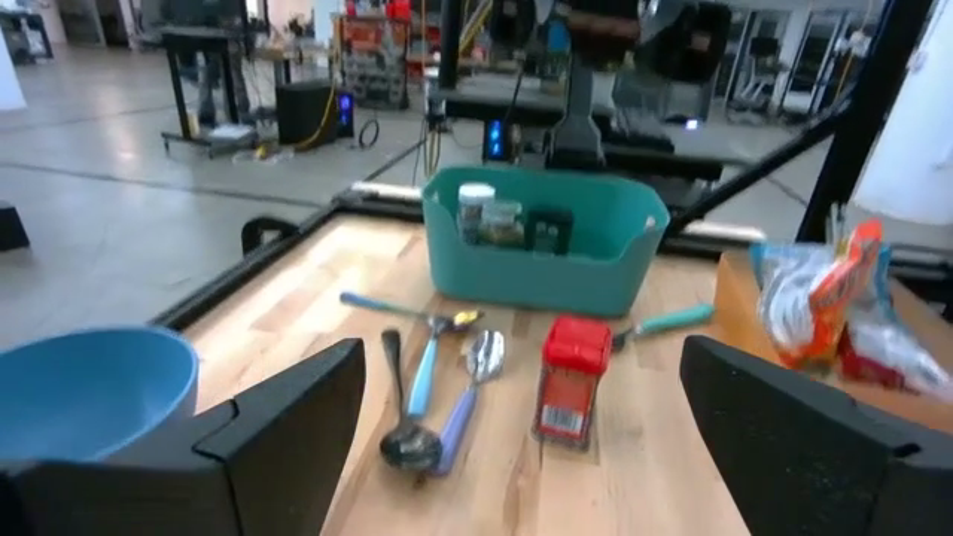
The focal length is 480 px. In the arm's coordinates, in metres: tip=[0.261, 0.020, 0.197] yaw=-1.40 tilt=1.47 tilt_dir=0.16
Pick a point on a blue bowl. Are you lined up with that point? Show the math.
Blue bowl: pixel (97, 384)
Where the gripper would land if lowered straight down: below the picture
Offset right in the picture ≈ -0.284 m
Offset up in the picture ≈ 0.190 m
Picture right, in the arm's axes = (cos(yaw), sin(yaw)) = (cos(-1.40), sin(-1.40)) = (0.170, -0.985)
Picture up, in the arm's axes = (-sin(yaw), cos(yaw)) = (0.985, 0.170)
Move = offset right · picture right + offset up · picture up = -0.284 · (0.170, -0.985) + 0.190 · (0.985, 0.170) = (0.139, 0.312) m
Target = tip + move = (0.261, 0.020) + (0.139, 0.312) = (0.400, 0.332) m
Length of the move = √(0.139² + 0.312²) = 0.342 m
Lined up (within 0.02 m)? 0.342 ≥ 0.02, so no
